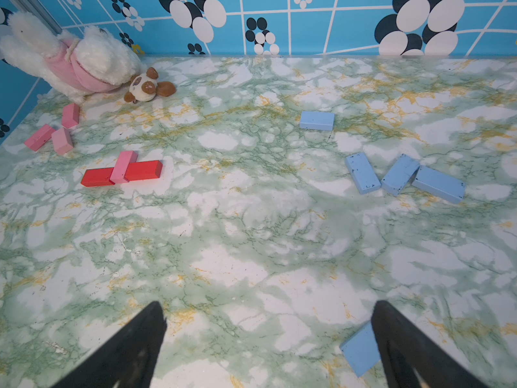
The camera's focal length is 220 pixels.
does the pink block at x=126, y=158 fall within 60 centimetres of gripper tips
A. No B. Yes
B
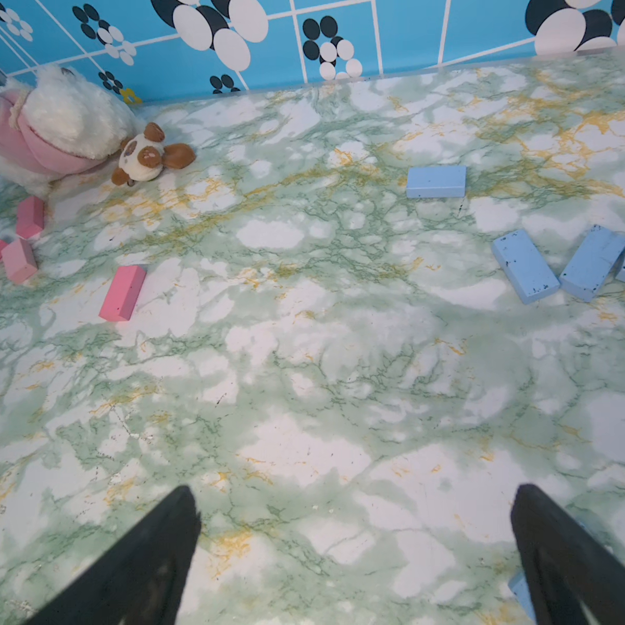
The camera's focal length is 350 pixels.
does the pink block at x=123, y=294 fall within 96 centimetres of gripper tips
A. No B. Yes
B
